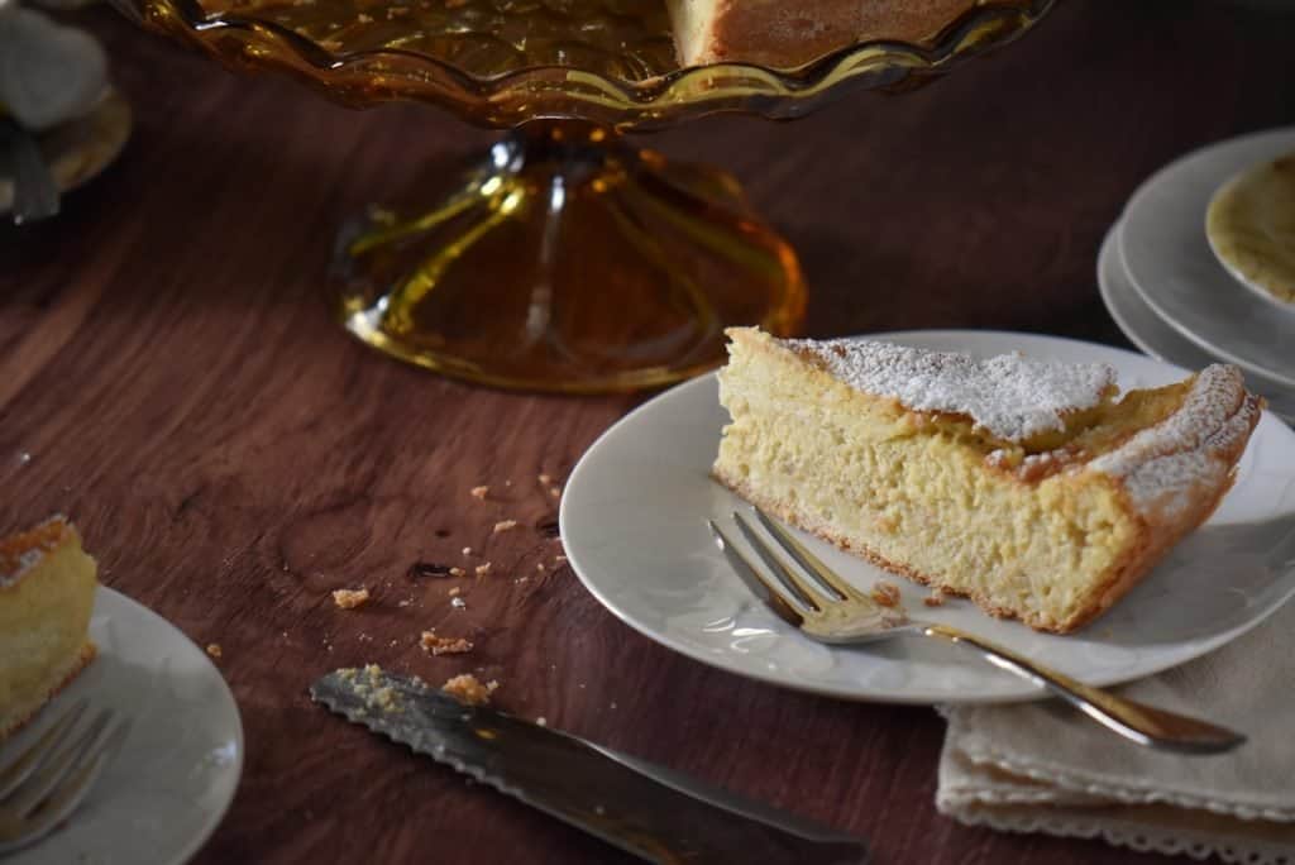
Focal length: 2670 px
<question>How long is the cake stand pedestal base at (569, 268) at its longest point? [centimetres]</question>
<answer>about 12.2 cm</answer>
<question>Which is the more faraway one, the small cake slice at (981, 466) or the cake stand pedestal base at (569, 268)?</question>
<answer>the cake stand pedestal base</answer>
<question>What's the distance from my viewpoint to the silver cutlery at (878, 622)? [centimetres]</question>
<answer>about 54.6 cm</answer>
